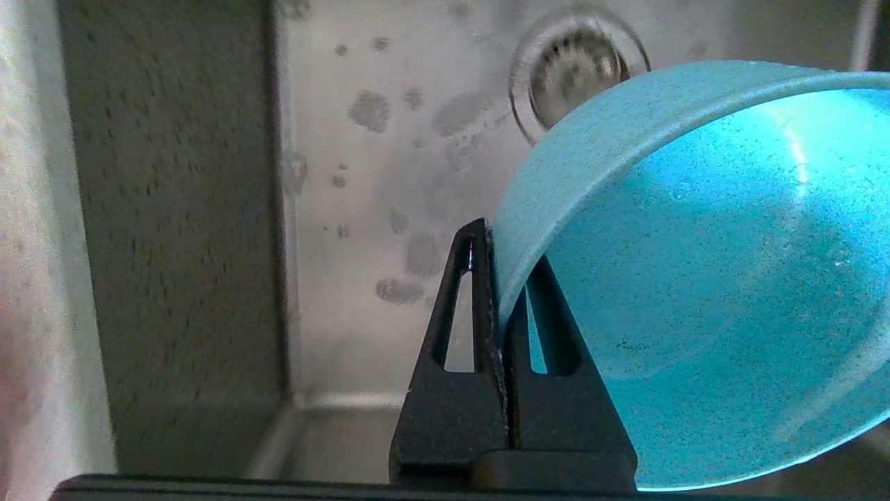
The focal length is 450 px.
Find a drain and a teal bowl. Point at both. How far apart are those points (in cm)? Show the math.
Drain: pixel (579, 56), depth ≈ 36.0 cm
Teal bowl: pixel (718, 307), depth ≈ 17.5 cm
Gap in the image plane ≈ 17.9 cm
Depth gap = 36.0 − 17.5 = 18.5 cm
Distance = √(gap in the image plane² + depth gap²) = √(17.9² + 18.5²) = 25.7 cm
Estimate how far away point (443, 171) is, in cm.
36.7
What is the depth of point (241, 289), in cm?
28.8
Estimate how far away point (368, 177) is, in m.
0.361
